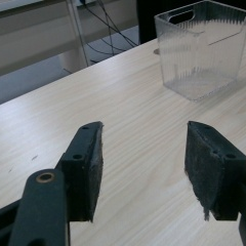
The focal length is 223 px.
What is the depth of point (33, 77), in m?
2.061
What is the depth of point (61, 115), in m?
0.363
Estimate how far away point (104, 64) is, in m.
0.508
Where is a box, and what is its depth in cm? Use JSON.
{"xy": [203, 48], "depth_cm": 29.1}
